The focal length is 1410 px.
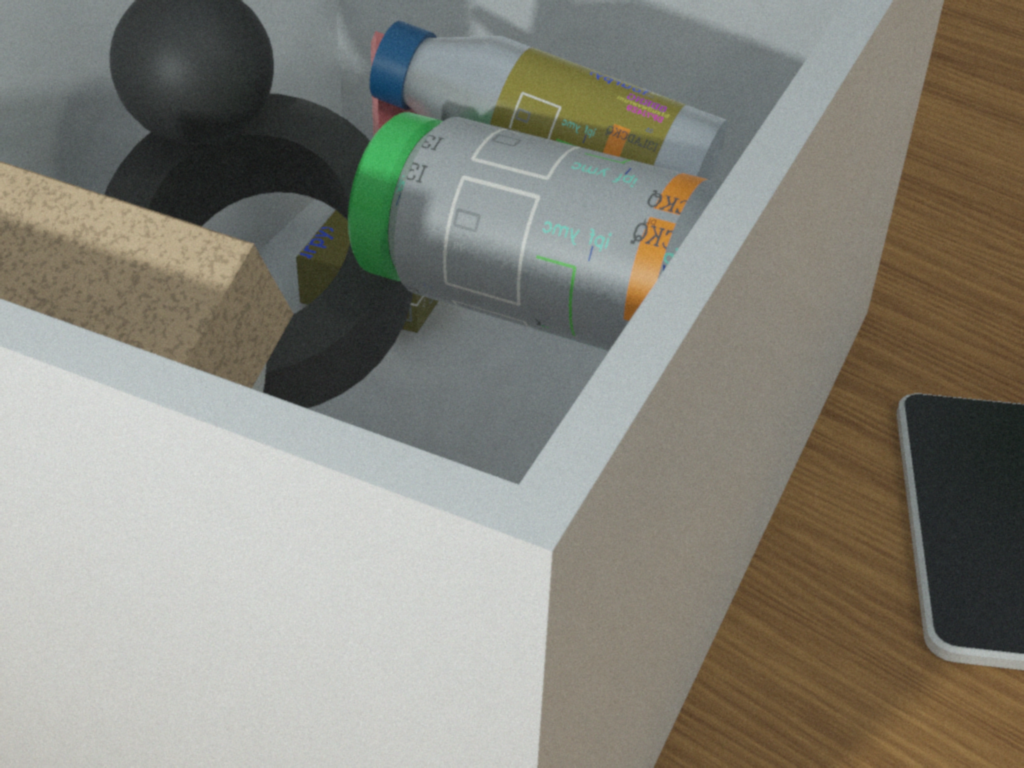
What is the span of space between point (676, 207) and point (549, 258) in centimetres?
4.2

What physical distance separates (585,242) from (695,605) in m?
0.127

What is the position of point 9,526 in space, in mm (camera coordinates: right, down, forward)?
(-128, 36, 359)

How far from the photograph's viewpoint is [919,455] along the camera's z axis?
603 mm

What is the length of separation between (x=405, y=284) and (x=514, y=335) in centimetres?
19.9

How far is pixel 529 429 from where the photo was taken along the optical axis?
0.616 meters

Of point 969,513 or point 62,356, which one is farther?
point 969,513

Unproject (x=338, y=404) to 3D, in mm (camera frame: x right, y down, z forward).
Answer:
(-77, 9, 625)

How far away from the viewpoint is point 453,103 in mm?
501

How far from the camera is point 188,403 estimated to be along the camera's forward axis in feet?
0.985

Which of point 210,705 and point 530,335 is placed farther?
point 530,335

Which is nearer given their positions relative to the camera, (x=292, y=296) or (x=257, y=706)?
(x=257, y=706)

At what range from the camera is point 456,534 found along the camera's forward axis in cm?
28.1

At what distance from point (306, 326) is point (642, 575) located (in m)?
0.184

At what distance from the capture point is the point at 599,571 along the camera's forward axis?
1.035 ft

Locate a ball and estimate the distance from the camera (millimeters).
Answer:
[192,67], 473 millimeters

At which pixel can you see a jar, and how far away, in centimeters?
(518,224), 43.7 centimeters

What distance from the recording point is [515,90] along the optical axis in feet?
1.621

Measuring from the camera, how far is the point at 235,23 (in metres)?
0.481
